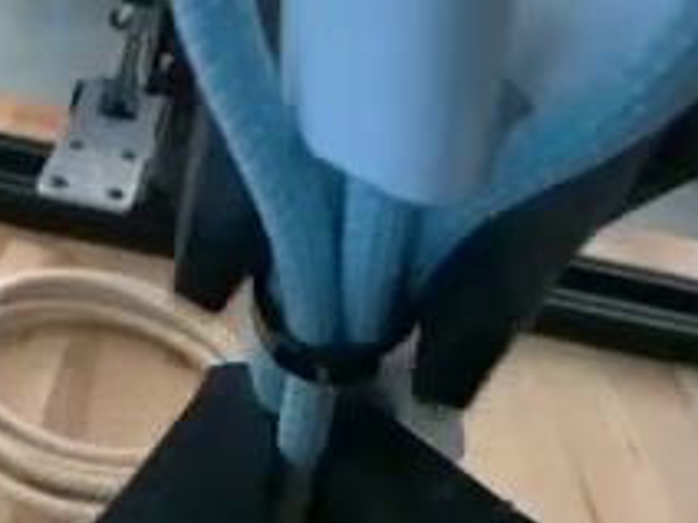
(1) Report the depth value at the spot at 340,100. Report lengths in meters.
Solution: 0.072 meters.
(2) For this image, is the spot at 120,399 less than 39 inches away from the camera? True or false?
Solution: True.
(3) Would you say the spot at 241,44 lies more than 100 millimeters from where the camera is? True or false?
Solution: False.
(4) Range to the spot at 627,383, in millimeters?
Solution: 574 millimeters.
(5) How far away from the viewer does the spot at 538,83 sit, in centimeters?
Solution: 7.8 centimeters.
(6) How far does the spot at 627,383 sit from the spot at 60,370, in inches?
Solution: 11.6 inches.
